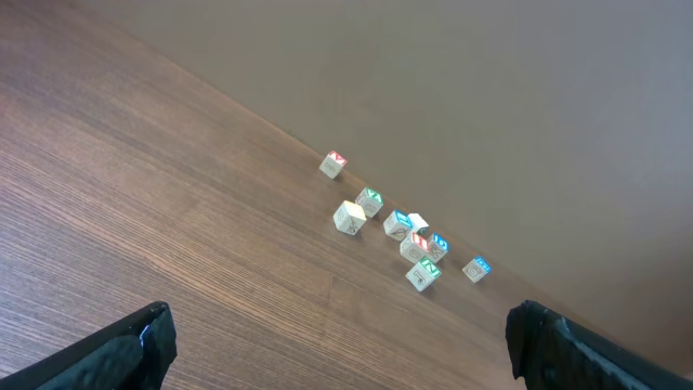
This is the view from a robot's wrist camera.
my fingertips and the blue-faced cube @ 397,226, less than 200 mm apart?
No.
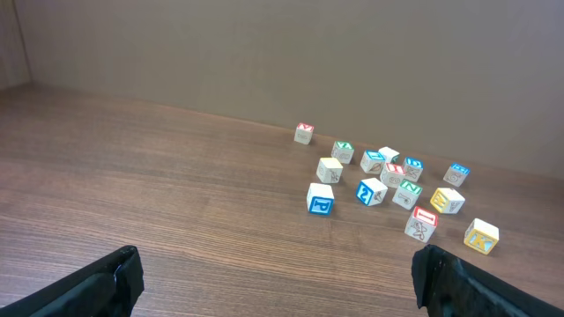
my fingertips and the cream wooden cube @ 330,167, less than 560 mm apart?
Yes.
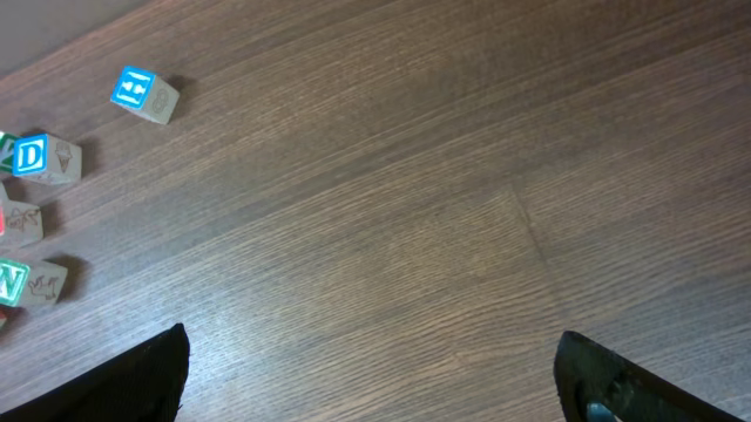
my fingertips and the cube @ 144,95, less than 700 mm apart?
Yes.
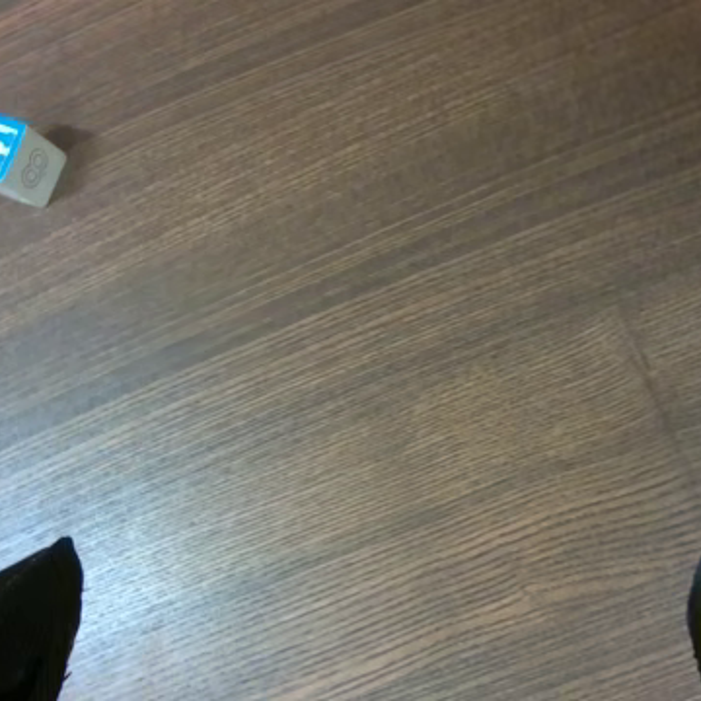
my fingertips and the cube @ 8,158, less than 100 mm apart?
No.
